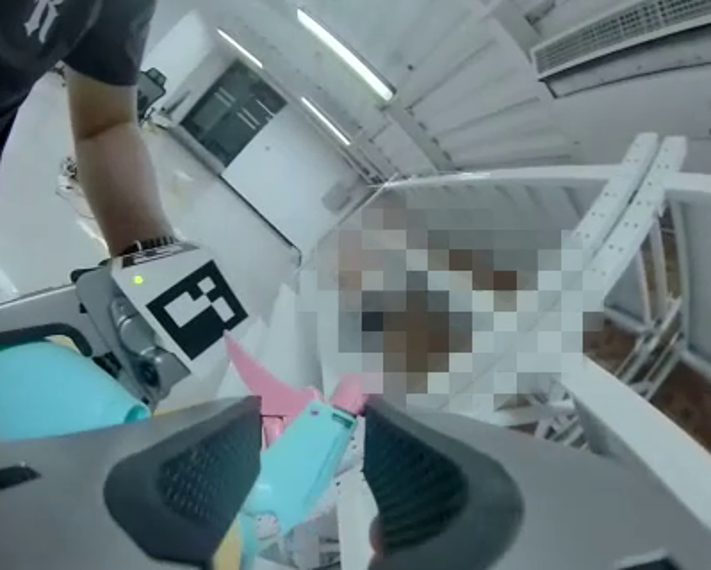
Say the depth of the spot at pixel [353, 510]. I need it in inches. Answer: ~15.9in
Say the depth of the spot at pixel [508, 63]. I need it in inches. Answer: ~56.7in
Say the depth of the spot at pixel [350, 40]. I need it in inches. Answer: ~96.0in
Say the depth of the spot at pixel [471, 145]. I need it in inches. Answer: ~105.7in
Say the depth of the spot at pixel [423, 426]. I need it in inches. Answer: ~3.3in
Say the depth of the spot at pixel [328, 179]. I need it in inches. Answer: ~226.0in
